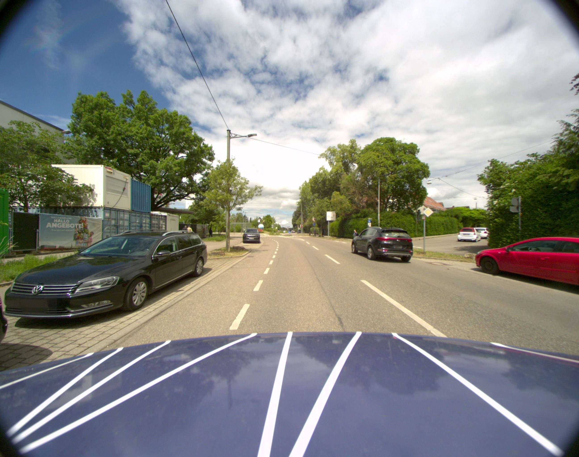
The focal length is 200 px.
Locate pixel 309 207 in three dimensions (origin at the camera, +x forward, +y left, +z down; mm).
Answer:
(79920, -7605, -9248)

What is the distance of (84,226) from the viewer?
40.4 feet

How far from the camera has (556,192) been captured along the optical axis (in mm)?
8798

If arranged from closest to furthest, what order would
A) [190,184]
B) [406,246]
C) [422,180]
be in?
[406,246], [190,184], [422,180]

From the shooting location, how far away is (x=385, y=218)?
2925 cm

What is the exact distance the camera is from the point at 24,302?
9.67ft

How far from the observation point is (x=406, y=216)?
29628mm

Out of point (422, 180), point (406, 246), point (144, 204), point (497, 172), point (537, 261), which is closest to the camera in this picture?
point (537, 261)

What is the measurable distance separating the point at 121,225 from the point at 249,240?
34.3ft

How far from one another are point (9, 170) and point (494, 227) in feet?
90.3

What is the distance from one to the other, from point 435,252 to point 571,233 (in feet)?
21.1

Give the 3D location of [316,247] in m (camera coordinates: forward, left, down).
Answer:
(17.77, -2.27, 1.47)

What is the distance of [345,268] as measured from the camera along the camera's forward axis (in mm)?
8500

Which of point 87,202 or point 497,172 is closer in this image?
point 497,172

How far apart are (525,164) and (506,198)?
2.37 m

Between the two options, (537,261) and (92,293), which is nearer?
(92,293)

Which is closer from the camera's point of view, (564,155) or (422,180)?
(564,155)

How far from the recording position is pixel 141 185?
17.3 meters

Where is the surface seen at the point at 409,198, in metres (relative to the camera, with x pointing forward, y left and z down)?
(29.68, -17.30, -4.69)

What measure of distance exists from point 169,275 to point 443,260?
12.2 meters

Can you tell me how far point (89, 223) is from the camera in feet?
41.6

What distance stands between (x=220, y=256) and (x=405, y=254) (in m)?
8.82

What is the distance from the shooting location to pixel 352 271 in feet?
25.6
